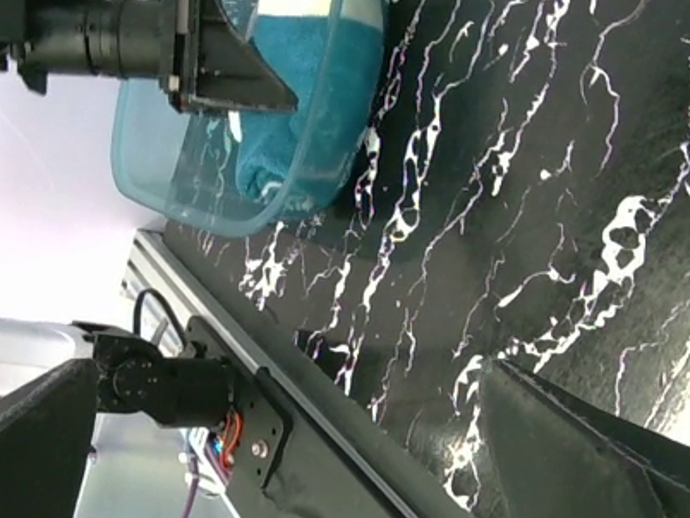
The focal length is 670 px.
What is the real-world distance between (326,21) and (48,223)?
474 mm

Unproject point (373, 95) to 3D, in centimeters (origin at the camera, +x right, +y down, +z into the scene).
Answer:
(2.0, -12.0, 50.1)

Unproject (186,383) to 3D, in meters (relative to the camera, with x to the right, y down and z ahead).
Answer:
(-0.135, 0.105, 0.558)

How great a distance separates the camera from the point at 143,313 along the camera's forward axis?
787 mm

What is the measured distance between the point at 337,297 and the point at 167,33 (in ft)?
0.747

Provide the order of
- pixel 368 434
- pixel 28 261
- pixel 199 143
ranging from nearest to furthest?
pixel 368 434 → pixel 199 143 → pixel 28 261

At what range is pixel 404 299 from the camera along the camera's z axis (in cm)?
46.2

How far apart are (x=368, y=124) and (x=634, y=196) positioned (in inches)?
8.73

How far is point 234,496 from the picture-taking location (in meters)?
0.584

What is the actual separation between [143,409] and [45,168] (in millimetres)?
358

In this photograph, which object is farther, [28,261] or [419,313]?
[28,261]

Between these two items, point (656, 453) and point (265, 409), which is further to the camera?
point (265, 409)

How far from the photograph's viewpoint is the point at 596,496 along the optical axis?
0.094 metres

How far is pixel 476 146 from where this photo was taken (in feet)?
1.417

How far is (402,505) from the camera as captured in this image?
0.443m

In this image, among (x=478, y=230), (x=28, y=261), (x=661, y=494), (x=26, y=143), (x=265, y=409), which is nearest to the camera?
(x=661, y=494)

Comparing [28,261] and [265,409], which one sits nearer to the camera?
[265,409]

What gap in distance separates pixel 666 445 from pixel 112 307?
0.842m

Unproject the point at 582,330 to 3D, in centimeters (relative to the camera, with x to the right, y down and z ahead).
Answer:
(12.4, 3.8, 36.0)

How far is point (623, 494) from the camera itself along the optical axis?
0.284ft

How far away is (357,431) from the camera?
18.98 inches

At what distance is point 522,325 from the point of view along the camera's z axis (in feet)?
1.273

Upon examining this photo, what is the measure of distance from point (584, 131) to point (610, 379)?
13.4 cm
